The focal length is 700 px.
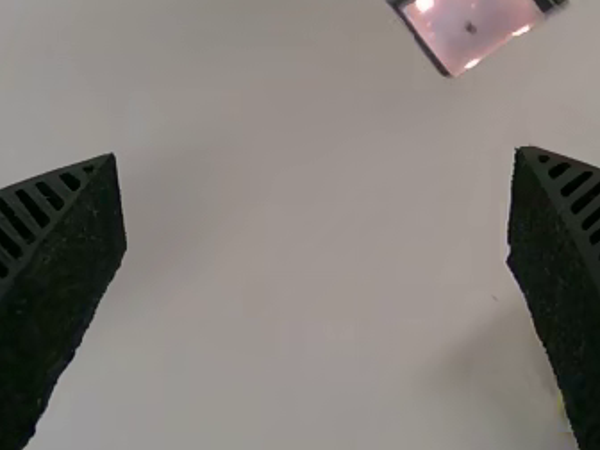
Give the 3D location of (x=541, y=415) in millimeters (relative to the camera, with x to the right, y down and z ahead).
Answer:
(88, 69, 251)

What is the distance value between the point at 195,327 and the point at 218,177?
0.185ft

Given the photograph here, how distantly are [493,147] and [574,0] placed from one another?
0.235 feet

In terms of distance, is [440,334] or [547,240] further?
[440,334]

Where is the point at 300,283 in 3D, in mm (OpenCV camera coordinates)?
(1, 21, 263)

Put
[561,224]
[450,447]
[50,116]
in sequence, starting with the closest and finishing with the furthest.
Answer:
[561,224] < [450,447] < [50,116]

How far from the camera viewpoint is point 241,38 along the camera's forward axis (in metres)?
0.278

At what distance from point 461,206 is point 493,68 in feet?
0.188

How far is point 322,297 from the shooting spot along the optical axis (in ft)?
0.860

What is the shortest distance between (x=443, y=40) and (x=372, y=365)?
0.424ft

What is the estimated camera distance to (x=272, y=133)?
27.1 cm

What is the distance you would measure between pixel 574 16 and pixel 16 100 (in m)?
0.226

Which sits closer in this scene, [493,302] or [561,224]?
[561,224]

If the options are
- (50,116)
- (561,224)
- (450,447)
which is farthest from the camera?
(50,116)

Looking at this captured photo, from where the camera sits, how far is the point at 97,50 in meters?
0.282

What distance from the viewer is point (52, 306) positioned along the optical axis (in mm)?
112

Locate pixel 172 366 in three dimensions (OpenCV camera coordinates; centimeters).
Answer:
(-4.6, 5.1, 26.3)

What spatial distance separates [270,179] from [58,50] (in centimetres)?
10.2

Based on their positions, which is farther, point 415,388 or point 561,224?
point 415,388

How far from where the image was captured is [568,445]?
0.249 metres

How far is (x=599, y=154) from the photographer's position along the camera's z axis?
0.852ft

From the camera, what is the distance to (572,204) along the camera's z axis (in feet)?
0.355

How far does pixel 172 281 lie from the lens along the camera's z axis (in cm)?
26.7
